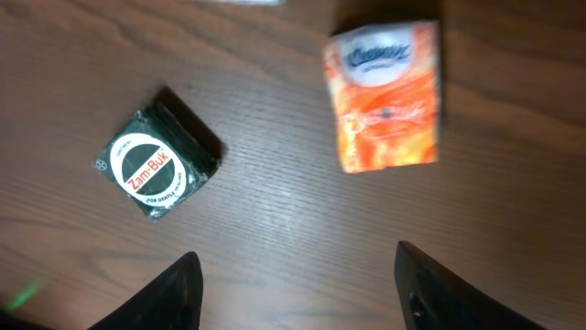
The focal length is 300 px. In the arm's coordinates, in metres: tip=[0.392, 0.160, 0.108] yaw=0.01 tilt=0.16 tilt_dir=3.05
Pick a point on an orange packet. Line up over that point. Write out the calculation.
Orange packet: pixel (381, 58)
Spot straight below the gripper: (317, 147)
Offset right in the image ~ 0.031 m
Offset up in the image ~ 0.060 m
Image right, in the arm's axes = (cos(yaw), sin(yaw)) = (cos(0.01), sin(0.01)) = (1.000, 0.010)
Image up, in the arm's axes = (-sin(yaw), cos(yaw)) = (-0.010, 1.000)
Move = offset right * image right + offset up * image up = 0.031 * (1.000, 0.010) + 0.060 * (-0.010, 1.000) = (0.030, 0.060) m
Goal = tip + move = (0.392, 0.160) + (0.030, 0.060) = (0.422, 0.220) m
Distance to move = sqrt(0.030**2 + 0.060**2) = 0.067 m
Lined up before the move (within 0.02 m)? 0.067 >= 0.02, so no
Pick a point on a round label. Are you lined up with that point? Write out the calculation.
Round label: pixel (143, 159)
Spot straight below the gripper: (317, 147)
Offset right in the image ~ -0.115 m
Offset up in the image ~ -0.007 m
Image right, in the arm's axes = (cos(yaw), sin(yaw)) = (cos(0.01), sin(0.01)) = (1.000, 0.010)
Image up, in the arm's axes = (-sin(yaw), cos(yaw)) = (-0.010, 1.000)
Move = offset right * image right + offset up * image up = -0.115 * (1.000, 0.010) + (-0.007) * (-0.010, 1.000) = (-0.115, -0.008) m
Goal = tip + move = (0.392, 0.160) + (-0.115, -0.008) = (0.277, 0.152) m
Distance to move = sqrt((-0.115)**2 + (-0.008)**2) = 0.115 m
Lined up (within 0.02 m)? 0.115 >= 0.02, so no
